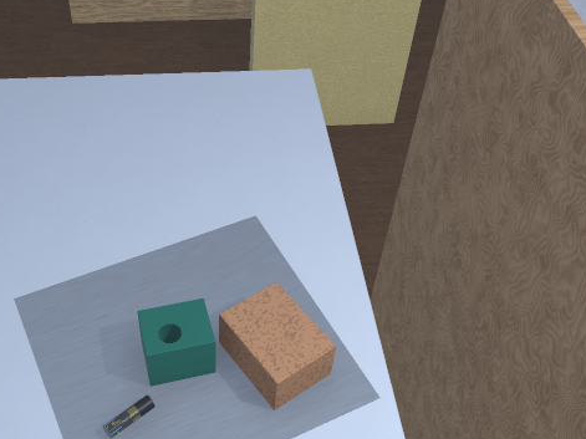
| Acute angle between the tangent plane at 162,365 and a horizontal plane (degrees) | 90° |
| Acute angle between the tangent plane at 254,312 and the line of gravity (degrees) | 90° |
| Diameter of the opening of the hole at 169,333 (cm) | 2.9 centimeters |
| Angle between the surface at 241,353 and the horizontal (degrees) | 90° |
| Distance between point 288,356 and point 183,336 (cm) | 13.0 centimeters |
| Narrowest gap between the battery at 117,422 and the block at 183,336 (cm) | 1.9 centimeters |
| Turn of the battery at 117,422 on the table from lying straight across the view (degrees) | 44° |
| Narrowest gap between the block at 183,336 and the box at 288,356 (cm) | 1.4 centimeters |
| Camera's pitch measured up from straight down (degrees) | 43° |
